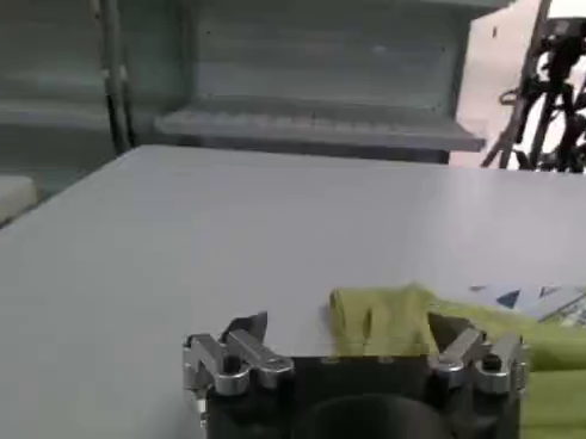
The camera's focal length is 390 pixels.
<question>I need to know which is nearer the camera, the point at (377, 26) or the point at (550, 198).</question>
<answer>point at (550, 198)</answer>
<question>I need to know which is nearer the camera, the point at (529, 121) or the point at (386, 210).</question>
<answer>point at (386, 210)</answer>
<question>I need to know which is nearer the camera, the point at (511, 98) or the point at (477, 184).</question>
<answer>point at (477, 184)</answer>
<question>Where along the depth axis is the point at (269, 109), counting from the camera? Measure in metres. Digits only.</question>
<answer>1.22</answer>
